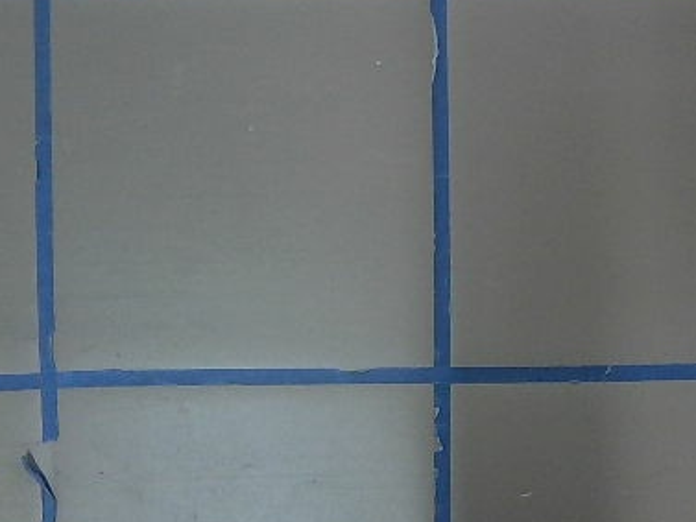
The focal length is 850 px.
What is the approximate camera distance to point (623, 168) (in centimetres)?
51.5

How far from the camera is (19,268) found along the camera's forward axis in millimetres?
533

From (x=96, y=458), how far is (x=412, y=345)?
0.675 feet

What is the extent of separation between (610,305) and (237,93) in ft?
0.86

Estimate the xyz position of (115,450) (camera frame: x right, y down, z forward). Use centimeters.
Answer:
(-14.2, 11.7, 52.7)

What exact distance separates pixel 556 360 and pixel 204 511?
0.772 ft

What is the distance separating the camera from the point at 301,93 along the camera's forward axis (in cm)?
52.6

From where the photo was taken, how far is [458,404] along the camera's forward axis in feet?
1.69

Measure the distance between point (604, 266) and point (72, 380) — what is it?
33.2cm

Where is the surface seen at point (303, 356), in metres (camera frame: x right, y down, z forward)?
(-0.027, 0.059, 0.521)

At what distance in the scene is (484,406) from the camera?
0.52 metres

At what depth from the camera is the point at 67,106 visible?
0.53m

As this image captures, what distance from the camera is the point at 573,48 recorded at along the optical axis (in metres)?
0.52

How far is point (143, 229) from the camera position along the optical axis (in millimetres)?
529

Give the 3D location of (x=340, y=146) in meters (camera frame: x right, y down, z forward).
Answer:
(-0.004, -0.069, 0.524)

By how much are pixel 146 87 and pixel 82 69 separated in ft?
0.13

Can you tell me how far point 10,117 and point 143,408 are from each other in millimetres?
195

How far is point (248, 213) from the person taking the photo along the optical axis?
0.53 metres
